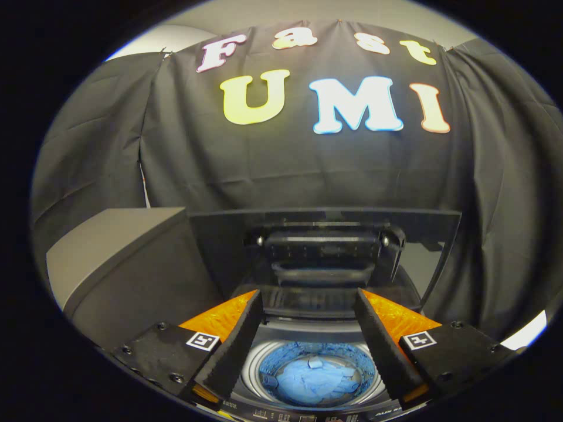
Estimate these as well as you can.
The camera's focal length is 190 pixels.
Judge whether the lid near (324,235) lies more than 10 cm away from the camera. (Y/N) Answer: Y
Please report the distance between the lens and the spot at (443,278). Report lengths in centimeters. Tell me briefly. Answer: Close to 70.2 cm.
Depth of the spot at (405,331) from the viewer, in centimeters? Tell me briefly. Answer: Around 6.6 cm.
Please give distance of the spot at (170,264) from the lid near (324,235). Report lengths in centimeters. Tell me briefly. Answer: Around 22.9 cm.
